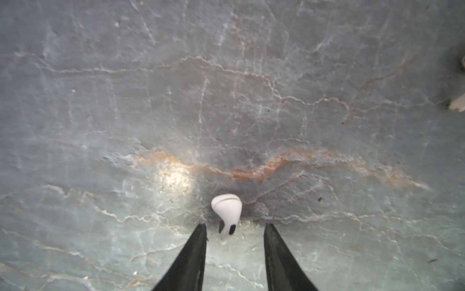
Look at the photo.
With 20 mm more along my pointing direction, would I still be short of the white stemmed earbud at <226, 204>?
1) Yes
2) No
2)

